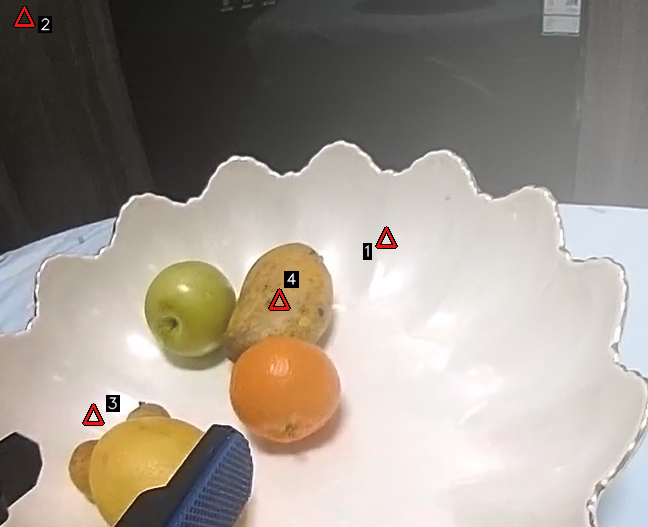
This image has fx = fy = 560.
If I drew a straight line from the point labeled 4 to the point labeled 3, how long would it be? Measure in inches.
4.5 inches
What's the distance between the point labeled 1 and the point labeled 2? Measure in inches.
21.7 inches
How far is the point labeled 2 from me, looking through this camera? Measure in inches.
22.0 inches
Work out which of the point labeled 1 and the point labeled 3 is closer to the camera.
the point labeled 3
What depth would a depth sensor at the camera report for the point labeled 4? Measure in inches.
10.6 inches
